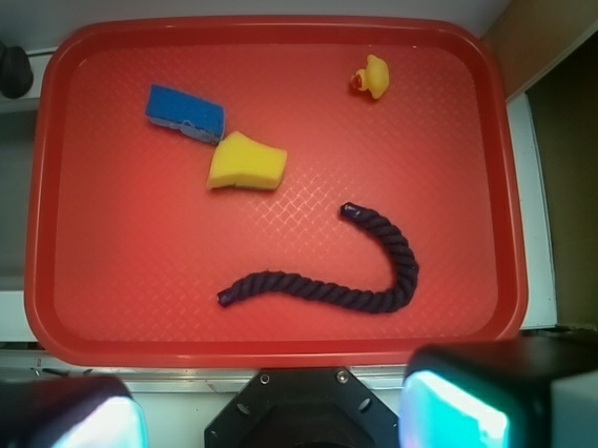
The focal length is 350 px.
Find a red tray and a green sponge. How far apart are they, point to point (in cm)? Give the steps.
Red tray: pixel (83, 272), depth ~ 28.5 cm
Green sponge: pixel (246, 164), depth ~ 25.8 cm
Gap across the image ~ 16.2 cm
Depth gap = 28.5 - 25.8 = 2.7 cm
Distance = sqrt(gap across the image**2 + depth gap**2) = sqrt(16.2**2 + 2.7**2) = 16.4 cm
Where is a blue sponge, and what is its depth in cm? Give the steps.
Position in the image: (184, 113)
Edges: (180, 130), (192, 96)
Apparent size = sqrt((192 - 180)**2 + (130 - 96)**2) = 36 px
Real size ~ 2.9 cm
Distance from the camera = focal length * real size / apparent size = 350 * 2.9 / 36 = 28.2 cm
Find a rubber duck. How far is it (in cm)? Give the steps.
Position in the image: (372, 77)
Edges: (359, 69), (388, 85)
Apparent size = sqrt((388 - 359)**2 + (85 - 69)**2) = 33 px
Real size ~ 2.8 cm
Distance from the camera = focal length * real size / apparent size = 350 * 2.8 / 33 = 29.7 cm
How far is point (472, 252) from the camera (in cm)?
28.7
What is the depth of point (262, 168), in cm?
25.8
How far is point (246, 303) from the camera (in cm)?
28.1
